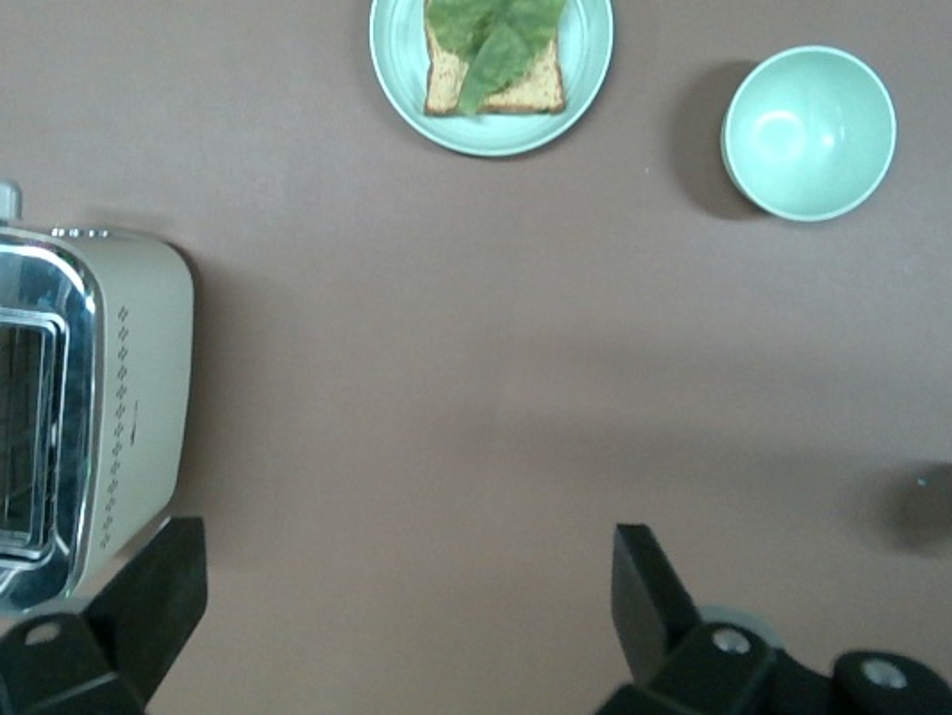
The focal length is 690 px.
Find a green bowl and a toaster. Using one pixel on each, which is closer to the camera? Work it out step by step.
Green bowl: pixel (811, 120), depth ≈ 58.1 cm
Toaster: pixel (68, 322), depth ≈ 42.9 cm
Compare the depths: 42.9 < 58.1
Closer to the camera: toaster
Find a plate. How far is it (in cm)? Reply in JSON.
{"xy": [399, 49], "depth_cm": 57.8}
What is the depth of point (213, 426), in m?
0.617
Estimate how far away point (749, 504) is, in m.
0.623
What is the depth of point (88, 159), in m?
0.597
